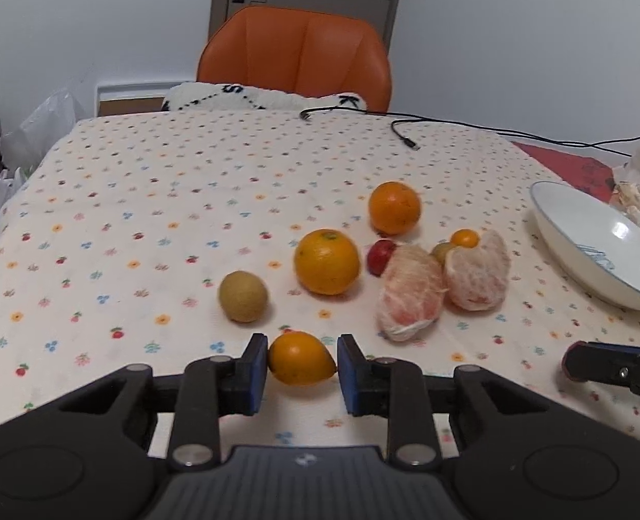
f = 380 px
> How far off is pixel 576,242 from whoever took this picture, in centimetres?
About 34.5 centimetres.
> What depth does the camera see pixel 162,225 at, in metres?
About 0.253 metres.
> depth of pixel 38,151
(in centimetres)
About 115.0 centimetres.
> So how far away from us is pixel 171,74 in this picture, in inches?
About 56.9 inches.
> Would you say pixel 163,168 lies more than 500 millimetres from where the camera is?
No.
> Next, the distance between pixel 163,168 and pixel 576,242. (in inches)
About 16.9 inches.
